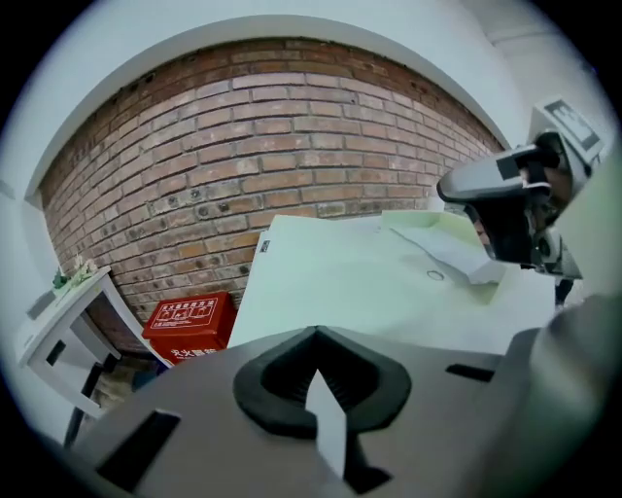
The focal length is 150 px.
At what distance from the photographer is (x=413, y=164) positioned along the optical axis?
0.523m

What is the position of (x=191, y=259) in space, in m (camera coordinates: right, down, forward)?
(-0.450, 0.031, 0.450)

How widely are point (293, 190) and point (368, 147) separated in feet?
1.061

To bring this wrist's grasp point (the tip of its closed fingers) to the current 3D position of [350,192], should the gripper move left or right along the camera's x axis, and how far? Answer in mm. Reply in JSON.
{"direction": "right", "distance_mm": 126}

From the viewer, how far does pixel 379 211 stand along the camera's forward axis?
0.570 m

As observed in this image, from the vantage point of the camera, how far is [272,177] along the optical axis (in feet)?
1.403

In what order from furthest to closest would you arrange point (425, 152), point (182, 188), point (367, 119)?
point (425, 152) → point (367, 119) → point (182, 188)

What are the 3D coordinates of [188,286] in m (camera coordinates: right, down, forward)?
(-0.511, 0.145, 0.481)

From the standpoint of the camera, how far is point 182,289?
0.477m

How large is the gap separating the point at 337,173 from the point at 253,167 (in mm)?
280

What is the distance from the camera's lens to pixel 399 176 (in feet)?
1.739

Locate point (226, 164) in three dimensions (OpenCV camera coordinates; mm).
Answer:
(-267, -265, 375)

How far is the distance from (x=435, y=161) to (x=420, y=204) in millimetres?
248

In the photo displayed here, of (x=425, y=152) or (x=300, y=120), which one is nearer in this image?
(x=300, y=120)

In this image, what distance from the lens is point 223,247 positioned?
468 mm

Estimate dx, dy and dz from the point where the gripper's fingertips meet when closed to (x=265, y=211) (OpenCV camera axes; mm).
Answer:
(-167, -183, 354)

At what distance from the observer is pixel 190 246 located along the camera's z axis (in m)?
0.433

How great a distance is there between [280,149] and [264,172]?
8.9 cm

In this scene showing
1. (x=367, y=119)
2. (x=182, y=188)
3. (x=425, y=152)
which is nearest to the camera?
(x=182, y=188)

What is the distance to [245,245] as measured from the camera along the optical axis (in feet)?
1.601

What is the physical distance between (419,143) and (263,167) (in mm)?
675

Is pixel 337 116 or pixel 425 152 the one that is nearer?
pixel 337 116

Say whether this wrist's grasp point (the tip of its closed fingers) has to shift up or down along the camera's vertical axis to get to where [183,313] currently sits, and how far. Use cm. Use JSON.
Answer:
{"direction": "down", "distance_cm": 17.5}

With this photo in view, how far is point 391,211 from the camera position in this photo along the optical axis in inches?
14.31

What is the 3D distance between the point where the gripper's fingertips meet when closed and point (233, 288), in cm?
54.9

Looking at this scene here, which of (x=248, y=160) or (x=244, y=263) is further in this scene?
(x=244, y=263)

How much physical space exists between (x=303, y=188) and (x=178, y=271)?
57.4cm
